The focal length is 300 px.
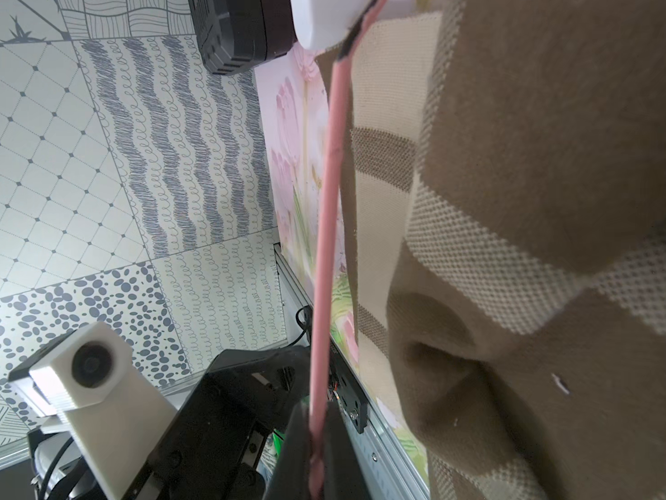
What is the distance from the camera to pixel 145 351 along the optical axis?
66.0cm

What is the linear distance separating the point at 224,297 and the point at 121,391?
56.8cm

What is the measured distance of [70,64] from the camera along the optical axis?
0.42 meters

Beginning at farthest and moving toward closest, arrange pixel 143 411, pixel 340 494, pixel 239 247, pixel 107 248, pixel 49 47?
pixel 239 247
pixel 107 248
pixel 49 47
pixel 143 411
pixel 340 494

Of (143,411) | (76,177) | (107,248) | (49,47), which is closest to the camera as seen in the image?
(143,411)

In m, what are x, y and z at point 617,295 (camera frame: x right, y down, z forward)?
(0.079, 0.012, 0.091)

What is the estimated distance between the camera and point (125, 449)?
0.14 metres

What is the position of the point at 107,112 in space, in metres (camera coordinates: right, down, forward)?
(-0.366, -0.206, 0.467)

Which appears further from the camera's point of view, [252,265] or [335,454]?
[252,265]

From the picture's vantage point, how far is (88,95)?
0.45 m

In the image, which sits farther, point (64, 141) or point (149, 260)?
point (149, 260)

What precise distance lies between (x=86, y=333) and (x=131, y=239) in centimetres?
50.5

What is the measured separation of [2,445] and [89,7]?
814 mm

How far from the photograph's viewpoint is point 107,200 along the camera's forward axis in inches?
20.22

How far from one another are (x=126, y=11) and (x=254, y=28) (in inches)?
12.52

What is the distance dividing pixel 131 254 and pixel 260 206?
26.9 cm

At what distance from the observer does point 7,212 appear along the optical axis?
0.46m

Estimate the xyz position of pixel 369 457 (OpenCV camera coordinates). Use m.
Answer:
(0.049, 0.271, 0.433)

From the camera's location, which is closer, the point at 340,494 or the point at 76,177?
the point at 340,494

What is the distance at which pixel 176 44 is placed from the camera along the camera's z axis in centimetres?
47.6

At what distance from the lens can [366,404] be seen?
0.39 m

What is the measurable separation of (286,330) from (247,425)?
646 millimetres

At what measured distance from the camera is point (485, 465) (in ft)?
0.48
